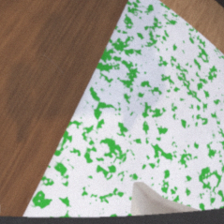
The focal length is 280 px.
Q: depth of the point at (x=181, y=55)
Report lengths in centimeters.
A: About 31.9cm
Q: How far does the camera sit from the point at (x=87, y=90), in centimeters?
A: About 26.2cm
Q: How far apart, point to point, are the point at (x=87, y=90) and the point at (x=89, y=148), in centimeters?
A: About 5.5cm
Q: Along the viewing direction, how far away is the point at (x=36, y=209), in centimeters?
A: About 21.3cm
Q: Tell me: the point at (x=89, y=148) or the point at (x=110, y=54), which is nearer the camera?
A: The point at (x=89, y=148)
